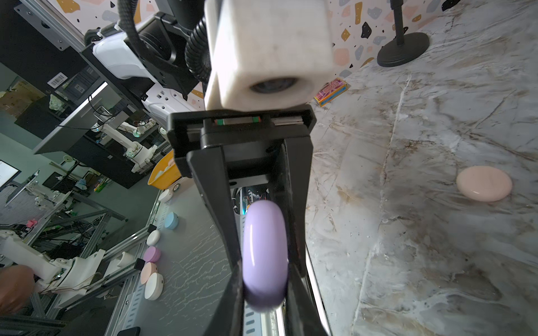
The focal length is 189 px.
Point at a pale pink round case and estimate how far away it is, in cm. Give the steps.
Location: (483, 183)
Endpoints: (482, 201), (485, 166)
Size in the image = √((485 - 482)² + (201 - 166)²) = 35 px
Actual size ≈ 4.7 cm
Distance from the camera = focal length × actual size / size in the image = 189 × 4.7 / 35 = 25.4 cm
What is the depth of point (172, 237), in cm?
58.7
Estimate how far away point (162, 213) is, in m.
0.717
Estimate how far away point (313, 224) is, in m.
0.365
